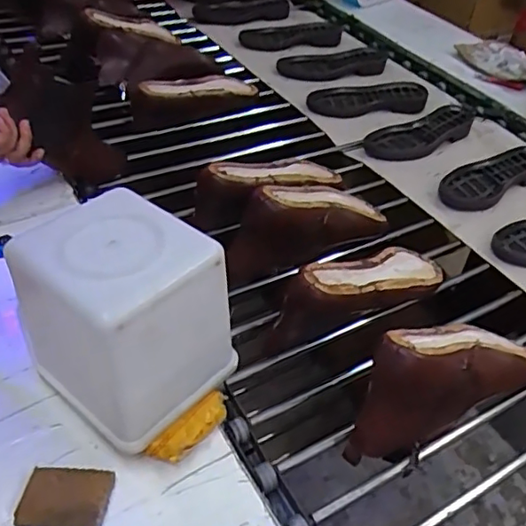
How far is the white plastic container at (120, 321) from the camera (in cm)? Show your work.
Endpoints: (28, 228), (184, 413)
True span: about 22.5 cm
Apparent span = sqrt((184 - 28)^2 + (413 - 228)^2) = 242 px
Focal length: about 580 px
Distance from the camera = focal length * true span / apparent span = 580 * 22.5 / 242 = 53.9 cm
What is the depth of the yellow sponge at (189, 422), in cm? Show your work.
Endpoints: (148, 457), (222, 393)
True span: about 9.1 cm
Apparent span = sqrt((222 - 148)^2 + (457 - 393)^2) = 98 px
Distance from the camera = focal length * true span / apparent span = 580 * 9.1 / 98 = 53.9 cm
